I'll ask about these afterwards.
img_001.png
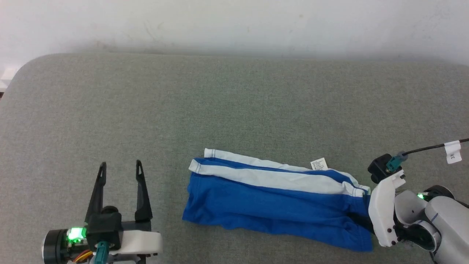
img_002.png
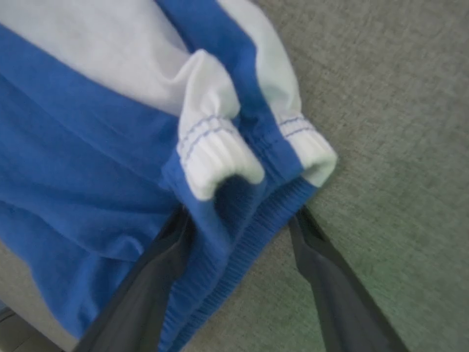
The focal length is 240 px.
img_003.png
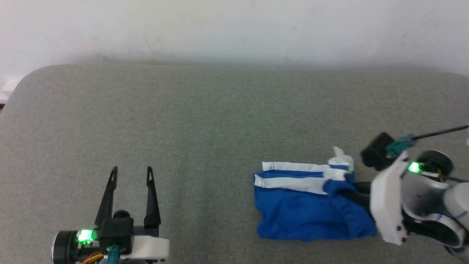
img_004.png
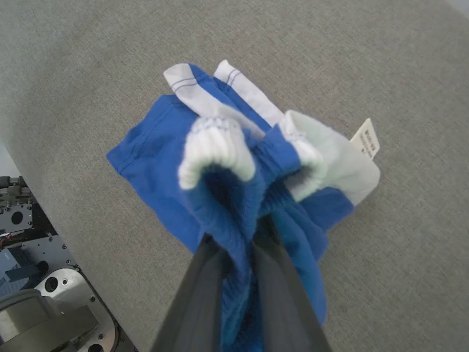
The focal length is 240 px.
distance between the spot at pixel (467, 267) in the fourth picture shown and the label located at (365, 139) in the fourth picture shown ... 13 centimetres.
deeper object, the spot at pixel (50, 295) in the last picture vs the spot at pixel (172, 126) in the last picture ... The spot at pixel (50, 295) in the last picture.
